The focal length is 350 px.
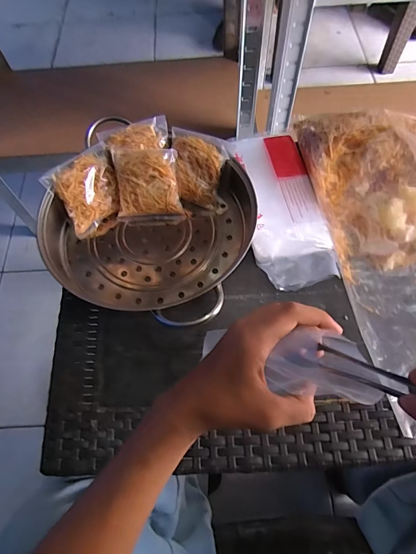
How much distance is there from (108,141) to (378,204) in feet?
1.217

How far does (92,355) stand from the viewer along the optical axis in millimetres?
413

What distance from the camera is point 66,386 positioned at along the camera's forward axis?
40.1cm

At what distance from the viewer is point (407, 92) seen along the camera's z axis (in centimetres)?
90.2

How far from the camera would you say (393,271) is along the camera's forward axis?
1.432 ft

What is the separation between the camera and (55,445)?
0.368 metres

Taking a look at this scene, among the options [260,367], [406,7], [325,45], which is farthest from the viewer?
[325,45]

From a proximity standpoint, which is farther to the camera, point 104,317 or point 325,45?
point 325,45

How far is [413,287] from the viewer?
0.430 m

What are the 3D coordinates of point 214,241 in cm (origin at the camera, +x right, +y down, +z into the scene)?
(0.8, -4.8, 46.9)

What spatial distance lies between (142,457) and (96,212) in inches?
12.58

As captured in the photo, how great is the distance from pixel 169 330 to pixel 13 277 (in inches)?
28.20

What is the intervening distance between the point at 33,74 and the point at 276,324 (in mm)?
885

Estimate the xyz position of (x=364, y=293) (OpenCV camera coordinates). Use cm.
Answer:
(19.4, 2.0, 43.3)

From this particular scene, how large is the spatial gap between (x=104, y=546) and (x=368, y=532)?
343mm

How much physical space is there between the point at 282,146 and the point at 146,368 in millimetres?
369

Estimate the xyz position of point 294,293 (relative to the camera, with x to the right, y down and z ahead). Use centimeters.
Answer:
(10.9, 2.0, 43.9)

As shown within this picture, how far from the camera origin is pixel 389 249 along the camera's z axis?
1.436ft

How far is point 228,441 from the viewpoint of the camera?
36.6 centimetres

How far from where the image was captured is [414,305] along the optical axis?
1.389ft

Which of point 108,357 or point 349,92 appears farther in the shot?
point 349,92

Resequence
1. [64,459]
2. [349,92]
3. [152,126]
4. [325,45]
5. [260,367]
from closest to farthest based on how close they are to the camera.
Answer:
1. [260,367]
2. [64,459]
3. [152,126]
4. [349,92]
5. [325,45]

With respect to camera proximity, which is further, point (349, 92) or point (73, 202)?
point (349, 92)
